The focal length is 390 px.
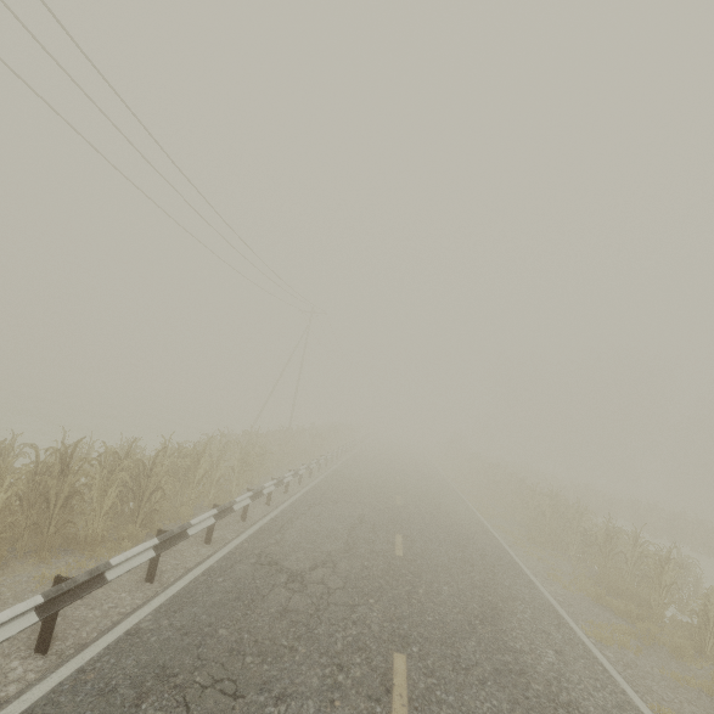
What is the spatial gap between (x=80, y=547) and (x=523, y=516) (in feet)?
57.2

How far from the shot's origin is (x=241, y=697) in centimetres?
411

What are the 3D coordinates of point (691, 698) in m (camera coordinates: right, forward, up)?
(5.56, 6.51, -5.73)

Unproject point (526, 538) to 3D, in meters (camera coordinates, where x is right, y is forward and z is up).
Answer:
(6.65, 15.39, -7.24)

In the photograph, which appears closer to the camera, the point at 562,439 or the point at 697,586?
the point at 697,586

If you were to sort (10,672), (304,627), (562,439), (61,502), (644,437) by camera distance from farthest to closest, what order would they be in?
1. (562,439)
2. (644,437)
3. (61,502)
4. (304,627)
5. (10,672)

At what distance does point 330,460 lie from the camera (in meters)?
25.6

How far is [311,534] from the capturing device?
386 inches

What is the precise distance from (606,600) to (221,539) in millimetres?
9718

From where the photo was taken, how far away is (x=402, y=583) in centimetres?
789

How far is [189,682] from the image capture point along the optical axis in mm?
4177

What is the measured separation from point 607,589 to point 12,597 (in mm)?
13499

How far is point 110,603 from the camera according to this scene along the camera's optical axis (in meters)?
5.60

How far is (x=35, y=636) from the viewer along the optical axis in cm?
465

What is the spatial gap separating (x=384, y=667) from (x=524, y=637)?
10.6 feet

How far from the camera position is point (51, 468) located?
6.81 metres

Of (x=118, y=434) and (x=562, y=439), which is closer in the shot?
(x=118, y=434)

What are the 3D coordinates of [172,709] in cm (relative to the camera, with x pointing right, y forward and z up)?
(-187, 379, -357)

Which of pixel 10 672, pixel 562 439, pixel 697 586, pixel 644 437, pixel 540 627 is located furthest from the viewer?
pixel 562 439

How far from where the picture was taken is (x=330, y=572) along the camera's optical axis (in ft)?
25.3

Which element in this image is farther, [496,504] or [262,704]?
[496,504]
